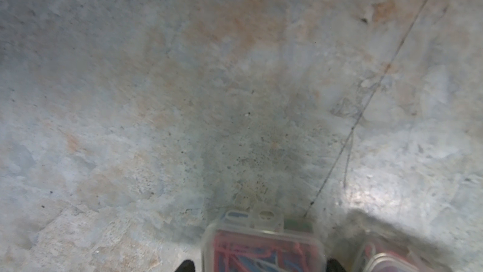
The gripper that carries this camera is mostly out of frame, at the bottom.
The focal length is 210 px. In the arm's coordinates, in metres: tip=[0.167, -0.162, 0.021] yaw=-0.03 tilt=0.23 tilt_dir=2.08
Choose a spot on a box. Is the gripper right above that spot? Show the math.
Box: pixel (263, 261)
Spot straight below the gripper: (259, 267)
Gap right in the image ~ 0.002 m
Gap up in the image ~ 0.005 m
Image right, in the arm's axes = (cos(yaw), sin(yaw)) = (cos(-0.03), sin(-0.03)) = (1.000, -0.030)
Image up, in the arm's axes = (-sin(yaw), cos(yaw)) = (0.030, 1.000)
Move = gap right * image right + gap up * image up = 0.002 * (1.000, -0.030) + 0.005 * (0.030, 1.000) = (0.002, 0.005) m
Target = tip + move = (0.167, -0.162) + (0.002, 0.005) = (0.169, -0.157) m
Length of the move = sqrt(0.002**2 + 0.005**2) = 0.005 m
Lined up (within 0.02 m)? 0.005 < 0.02, so yes
